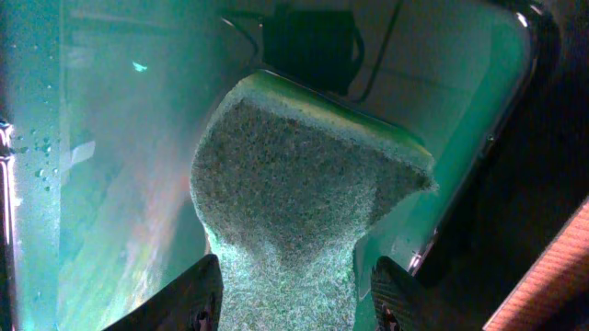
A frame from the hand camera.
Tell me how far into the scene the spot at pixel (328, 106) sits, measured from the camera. Depth: 9.2 cm.
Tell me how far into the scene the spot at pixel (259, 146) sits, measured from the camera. Depth: 8.2 cm.
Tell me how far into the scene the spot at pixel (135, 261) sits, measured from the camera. Depth: 13.5 cm.
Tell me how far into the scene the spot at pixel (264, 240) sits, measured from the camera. Depth: 9.6 cm.
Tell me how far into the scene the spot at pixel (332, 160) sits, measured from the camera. Depth: 8.3 cm.
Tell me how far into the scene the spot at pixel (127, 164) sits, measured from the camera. Depth: 11.7 cm.
